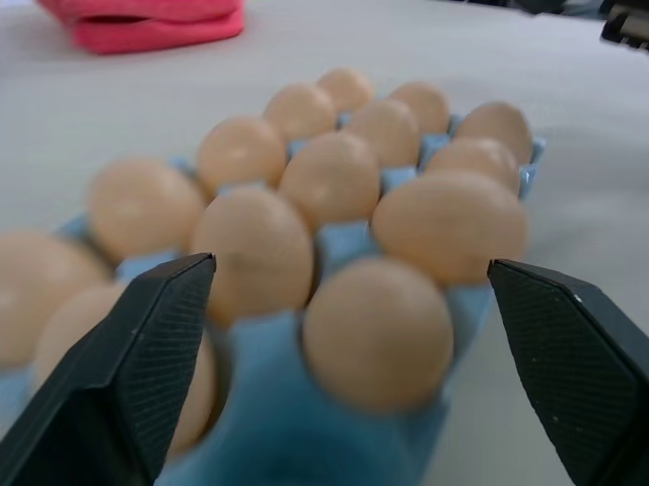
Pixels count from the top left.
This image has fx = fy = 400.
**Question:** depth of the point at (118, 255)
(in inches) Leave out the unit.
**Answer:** 5.4

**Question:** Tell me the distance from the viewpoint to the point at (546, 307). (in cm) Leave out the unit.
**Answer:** 7.7

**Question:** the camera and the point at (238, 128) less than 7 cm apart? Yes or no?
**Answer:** No.

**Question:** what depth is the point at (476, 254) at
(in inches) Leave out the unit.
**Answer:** 4.8

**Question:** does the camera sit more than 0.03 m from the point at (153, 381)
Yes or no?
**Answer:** Yes.

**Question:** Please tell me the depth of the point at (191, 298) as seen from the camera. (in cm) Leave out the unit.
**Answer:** 8.3

